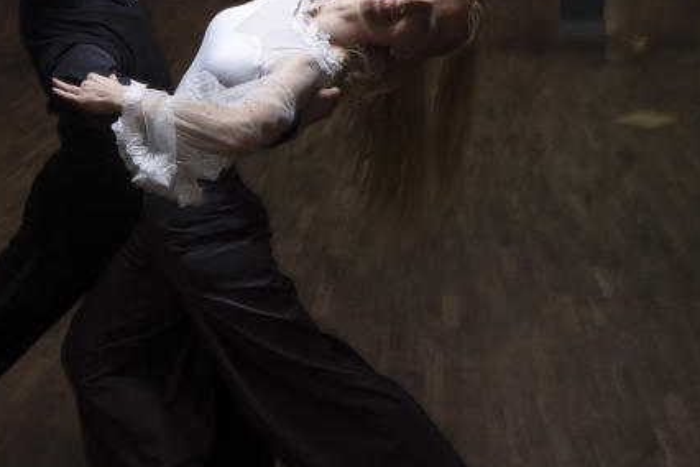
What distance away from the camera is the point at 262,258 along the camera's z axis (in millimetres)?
1912

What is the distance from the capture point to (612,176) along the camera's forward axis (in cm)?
480

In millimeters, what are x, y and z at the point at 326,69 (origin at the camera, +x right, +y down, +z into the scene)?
(-41, -269, 1805)

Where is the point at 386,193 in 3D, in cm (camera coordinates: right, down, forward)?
(7, -8, 210)

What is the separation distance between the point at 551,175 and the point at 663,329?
1.67 metres

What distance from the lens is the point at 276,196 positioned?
4651 mm

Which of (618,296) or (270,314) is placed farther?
(618,296)

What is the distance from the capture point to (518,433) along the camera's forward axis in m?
2.69

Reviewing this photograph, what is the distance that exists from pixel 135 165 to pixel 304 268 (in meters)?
2.09

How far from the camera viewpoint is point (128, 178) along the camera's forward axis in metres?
2.04

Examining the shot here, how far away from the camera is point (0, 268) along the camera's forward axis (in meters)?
2.10

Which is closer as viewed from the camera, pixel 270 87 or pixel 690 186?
pixel 270 87

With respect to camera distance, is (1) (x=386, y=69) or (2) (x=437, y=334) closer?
(1) (x=386, y=69)

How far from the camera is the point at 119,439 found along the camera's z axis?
2052mm

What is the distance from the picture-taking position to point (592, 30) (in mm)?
8237

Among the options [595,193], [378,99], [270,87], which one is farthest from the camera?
[595,193]

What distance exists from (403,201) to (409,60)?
0.30 m

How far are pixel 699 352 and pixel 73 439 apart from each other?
5.57 ft

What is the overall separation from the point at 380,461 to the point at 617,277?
190cm

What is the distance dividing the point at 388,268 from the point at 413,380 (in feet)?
2.83

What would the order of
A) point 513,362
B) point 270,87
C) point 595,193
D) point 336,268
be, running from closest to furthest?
1. point 270,87
2. point 513,362
3. point 336,268
4. point 595,193

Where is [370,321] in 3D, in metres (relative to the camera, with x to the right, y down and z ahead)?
(0.06, 0.26, 3.32)

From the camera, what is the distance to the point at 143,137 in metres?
1.67
